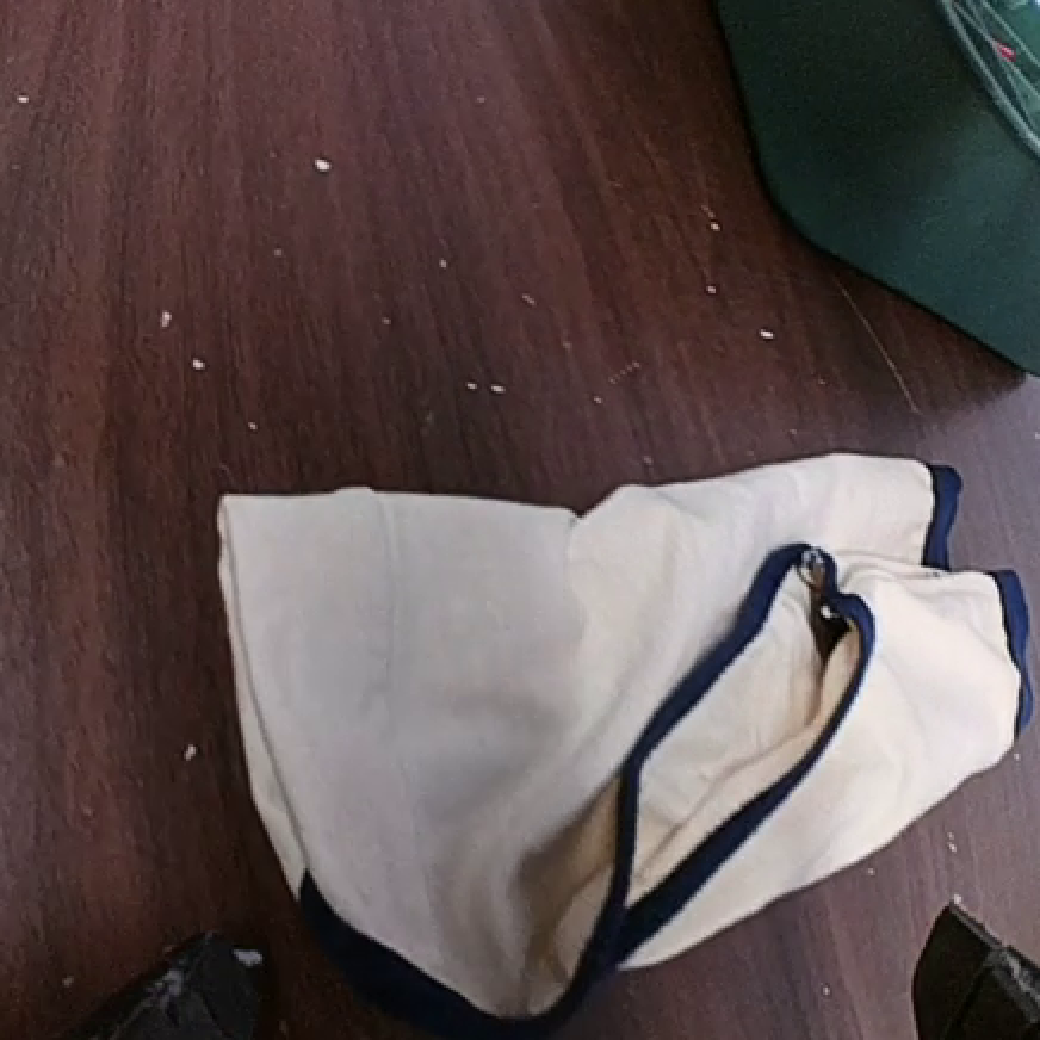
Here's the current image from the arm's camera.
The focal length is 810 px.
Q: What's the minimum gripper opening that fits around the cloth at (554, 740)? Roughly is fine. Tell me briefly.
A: The estimated width of the cloth at (554, 740) is 9 cm.
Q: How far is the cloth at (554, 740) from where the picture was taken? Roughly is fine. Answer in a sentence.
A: The camera is separated from the cloth at (554, 740) by 13 cm.
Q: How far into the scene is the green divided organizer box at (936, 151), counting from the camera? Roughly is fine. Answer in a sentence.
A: Judging by eye, the green divided organizer box at (936, 151) is 19 cm from the camera.
